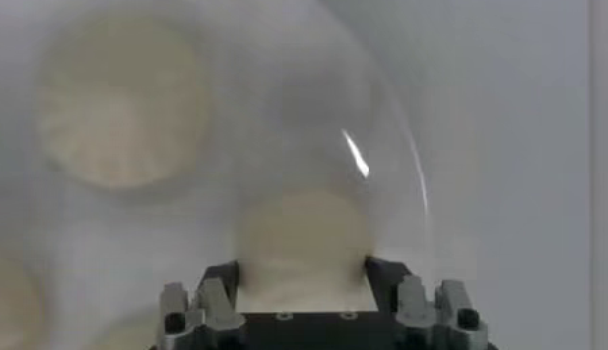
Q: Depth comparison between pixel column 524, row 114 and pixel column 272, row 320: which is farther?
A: Pixel column 524, row 114
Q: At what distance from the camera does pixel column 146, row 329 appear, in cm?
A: 24.7 cm
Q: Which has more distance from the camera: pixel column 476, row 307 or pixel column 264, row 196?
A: Pixel column 476, row 307
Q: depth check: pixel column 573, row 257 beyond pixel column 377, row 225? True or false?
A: True
